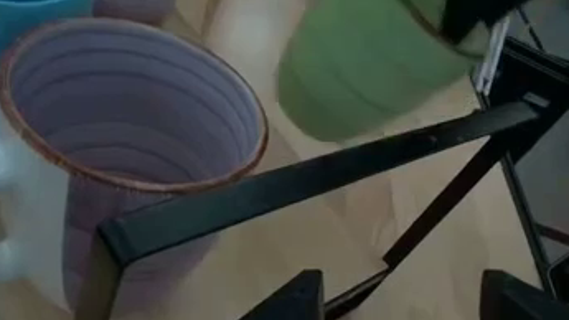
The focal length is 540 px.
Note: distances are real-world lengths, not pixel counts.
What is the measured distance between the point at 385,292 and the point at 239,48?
267 mm

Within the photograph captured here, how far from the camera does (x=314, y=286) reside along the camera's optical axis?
98mm

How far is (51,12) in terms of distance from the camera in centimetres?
21.5

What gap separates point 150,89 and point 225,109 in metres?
0.032

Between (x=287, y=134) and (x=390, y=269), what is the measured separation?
0.163 meters

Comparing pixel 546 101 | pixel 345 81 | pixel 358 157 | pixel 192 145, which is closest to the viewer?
pixel 358 157

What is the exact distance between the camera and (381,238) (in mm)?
401

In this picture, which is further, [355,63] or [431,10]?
[431,10]

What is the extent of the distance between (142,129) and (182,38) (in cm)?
4.2

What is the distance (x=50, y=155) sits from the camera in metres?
0.157

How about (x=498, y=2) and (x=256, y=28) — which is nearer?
(x=498, y=2)

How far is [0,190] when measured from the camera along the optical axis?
17.1 centimetres

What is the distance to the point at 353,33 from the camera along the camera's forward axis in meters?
0.251

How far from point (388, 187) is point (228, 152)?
0.258 metres

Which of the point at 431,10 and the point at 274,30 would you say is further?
the point at 274,30

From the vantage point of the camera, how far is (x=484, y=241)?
449 millimetres

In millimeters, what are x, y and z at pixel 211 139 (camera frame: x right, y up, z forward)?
(-28, 8, 225)

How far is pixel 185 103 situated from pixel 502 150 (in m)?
0.151

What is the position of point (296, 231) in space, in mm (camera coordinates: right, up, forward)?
(7, -41, 308)

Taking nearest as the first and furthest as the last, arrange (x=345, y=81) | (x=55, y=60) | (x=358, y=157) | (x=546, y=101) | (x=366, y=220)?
(x=358, y=157) < (x=55, y=60) < (x=345, y=81) < (x=366, y=220) < (x=546, y=101)

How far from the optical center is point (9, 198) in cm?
17.5

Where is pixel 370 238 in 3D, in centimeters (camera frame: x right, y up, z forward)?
(6.5, -5.9, 39.5)

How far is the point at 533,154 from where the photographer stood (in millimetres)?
2599
